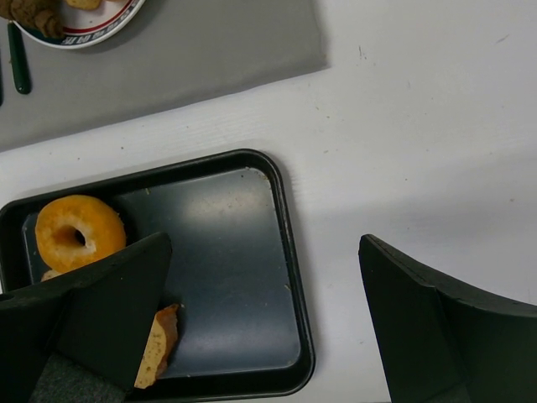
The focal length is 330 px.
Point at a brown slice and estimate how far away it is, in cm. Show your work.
Location: (163, 336)
Endpoints: (148, 386), (173, 304)
Span in the image = sqrt((173 - 148)^2 + (386 - 304)^2) = 86 px
Actual span: about 8.5 cm
Depth = focal length * actual span / span in the image = 330 * 8.5 / 86 = 32.6 cm
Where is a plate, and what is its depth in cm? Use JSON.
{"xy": [86, 28], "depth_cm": 35.0}
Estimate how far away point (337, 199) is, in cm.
32.1
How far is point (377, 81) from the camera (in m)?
0.311
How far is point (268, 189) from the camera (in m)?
0.332
